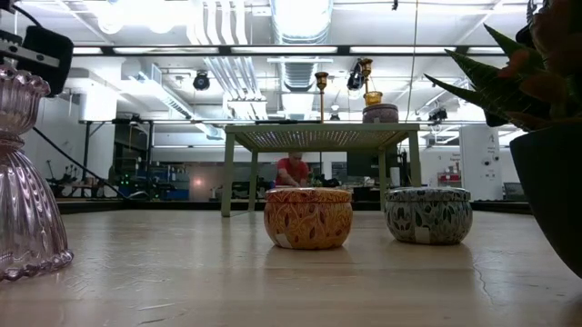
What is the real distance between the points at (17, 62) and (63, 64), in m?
0.039
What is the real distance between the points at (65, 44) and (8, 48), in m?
0.046
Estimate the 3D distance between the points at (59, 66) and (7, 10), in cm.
7.7
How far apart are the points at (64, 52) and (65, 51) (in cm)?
0.2
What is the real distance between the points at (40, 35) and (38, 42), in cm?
0.8
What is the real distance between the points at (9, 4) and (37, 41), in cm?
4.3
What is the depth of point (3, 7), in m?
0.301
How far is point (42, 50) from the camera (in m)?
0.311
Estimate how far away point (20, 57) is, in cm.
29.5
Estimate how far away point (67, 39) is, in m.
0.311
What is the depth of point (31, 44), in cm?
30.6
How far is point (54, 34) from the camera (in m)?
0.304
